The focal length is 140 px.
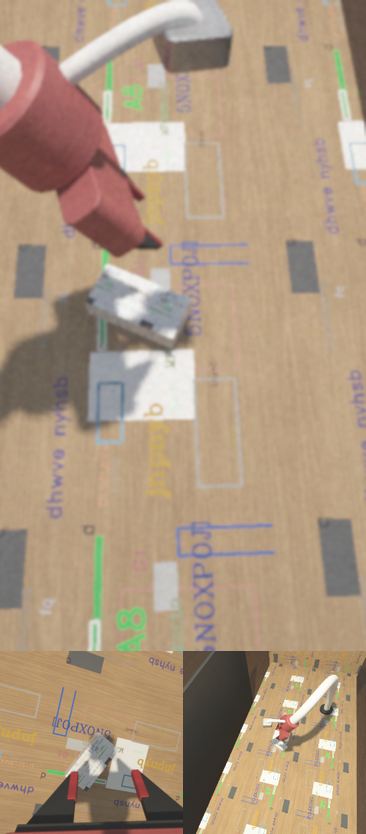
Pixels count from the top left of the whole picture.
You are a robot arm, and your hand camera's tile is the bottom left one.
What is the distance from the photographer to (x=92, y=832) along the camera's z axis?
7.6 centimetres

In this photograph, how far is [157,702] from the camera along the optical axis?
0.958 feet

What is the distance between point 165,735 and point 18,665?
305mm

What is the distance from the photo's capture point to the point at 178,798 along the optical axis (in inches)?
12.59

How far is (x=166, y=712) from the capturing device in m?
0.297

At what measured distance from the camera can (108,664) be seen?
0.269 m

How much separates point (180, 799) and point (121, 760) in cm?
16.7

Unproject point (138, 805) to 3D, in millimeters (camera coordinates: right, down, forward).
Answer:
(99, 132, 304)

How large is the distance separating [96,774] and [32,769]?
0.117 meters

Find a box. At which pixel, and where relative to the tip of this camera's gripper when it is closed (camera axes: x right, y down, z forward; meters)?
(92, 760), offset (-0.010, 0.004, 0.120)

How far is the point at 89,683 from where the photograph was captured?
0.266m

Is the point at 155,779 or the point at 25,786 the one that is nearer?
the point at 25,786

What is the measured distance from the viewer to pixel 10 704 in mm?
246

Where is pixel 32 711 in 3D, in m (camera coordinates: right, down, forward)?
(-0.103, -0.054, 0.253)

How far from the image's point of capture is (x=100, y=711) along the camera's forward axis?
0.273 meters

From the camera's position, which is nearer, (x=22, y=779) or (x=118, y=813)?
(x=22, y=779)

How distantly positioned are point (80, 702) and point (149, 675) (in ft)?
0.485

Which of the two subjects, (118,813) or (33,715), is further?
(118,813)
